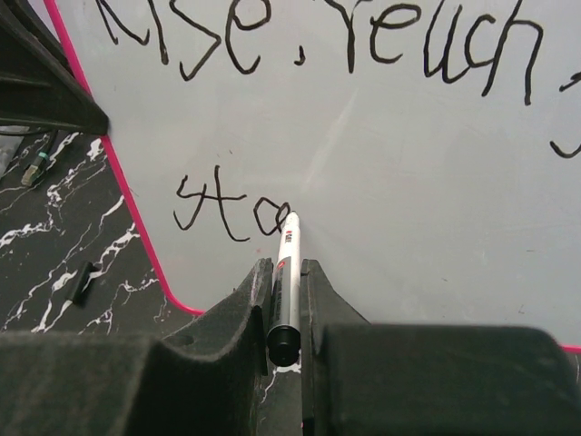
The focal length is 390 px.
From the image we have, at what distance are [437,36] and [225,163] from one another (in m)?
0.132

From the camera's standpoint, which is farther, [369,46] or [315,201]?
[315,201]

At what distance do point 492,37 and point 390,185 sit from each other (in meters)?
0.086

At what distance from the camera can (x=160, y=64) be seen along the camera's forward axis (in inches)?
8.31

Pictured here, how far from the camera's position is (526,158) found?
0.193 m

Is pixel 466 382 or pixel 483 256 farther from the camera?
pixel 483 256

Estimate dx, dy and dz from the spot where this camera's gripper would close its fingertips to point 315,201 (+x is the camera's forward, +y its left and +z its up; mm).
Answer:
(89, -16, 29)

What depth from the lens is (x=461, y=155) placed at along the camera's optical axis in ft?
0.658

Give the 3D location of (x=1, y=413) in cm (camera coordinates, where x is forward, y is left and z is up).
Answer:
(3.1, 2.2, -1.5)

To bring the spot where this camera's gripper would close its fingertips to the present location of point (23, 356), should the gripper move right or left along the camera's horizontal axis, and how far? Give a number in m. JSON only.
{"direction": "left", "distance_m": 0.022}

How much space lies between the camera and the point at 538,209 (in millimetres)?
207

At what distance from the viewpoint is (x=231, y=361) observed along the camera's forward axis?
0.050 m

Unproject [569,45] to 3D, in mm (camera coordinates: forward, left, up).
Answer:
(162, -119, 74)

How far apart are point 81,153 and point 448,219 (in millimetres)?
465

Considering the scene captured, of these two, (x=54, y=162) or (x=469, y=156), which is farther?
(x=54, y=162)

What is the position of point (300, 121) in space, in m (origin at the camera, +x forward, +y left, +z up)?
(0.211, -0.005, 0.052)

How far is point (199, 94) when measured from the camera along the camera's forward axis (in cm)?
21.5

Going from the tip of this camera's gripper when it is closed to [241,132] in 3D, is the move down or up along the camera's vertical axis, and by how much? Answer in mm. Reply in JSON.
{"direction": "up", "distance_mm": 67}

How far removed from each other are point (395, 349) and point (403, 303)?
25.3 cm

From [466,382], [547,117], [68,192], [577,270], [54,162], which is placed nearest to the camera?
[466,382]

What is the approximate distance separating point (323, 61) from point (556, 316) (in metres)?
0.217

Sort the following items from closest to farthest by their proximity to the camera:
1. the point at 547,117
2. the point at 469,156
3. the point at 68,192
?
1. the point at 547,117
2. the point at 469,156
3. the point at 68,192

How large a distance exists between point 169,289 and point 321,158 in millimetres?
176

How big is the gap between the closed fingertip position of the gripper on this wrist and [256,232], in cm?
11.7

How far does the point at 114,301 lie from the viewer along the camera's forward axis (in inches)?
14.70

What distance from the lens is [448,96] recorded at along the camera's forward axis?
18.6 centimetres

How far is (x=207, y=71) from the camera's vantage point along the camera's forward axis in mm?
207
